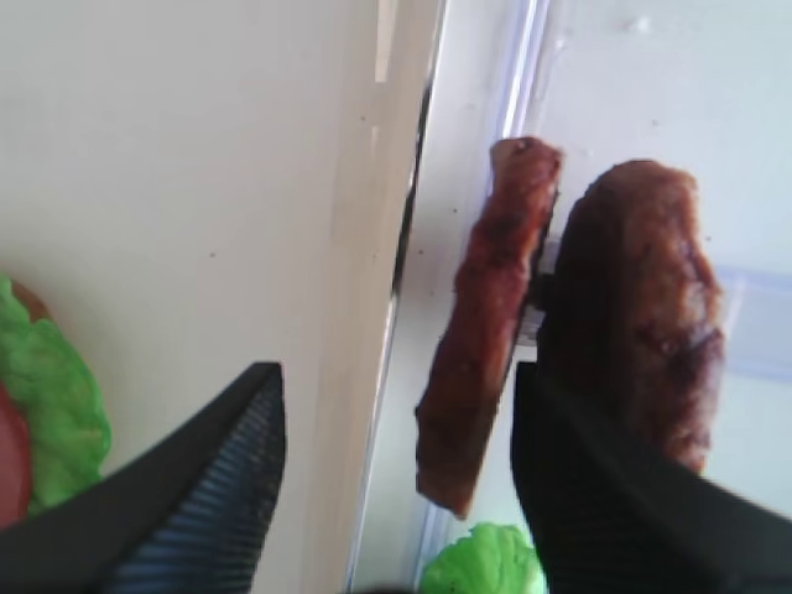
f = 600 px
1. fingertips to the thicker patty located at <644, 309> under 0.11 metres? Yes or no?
Yes.
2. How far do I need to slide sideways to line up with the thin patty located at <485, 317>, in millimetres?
16 millimetres to the right.
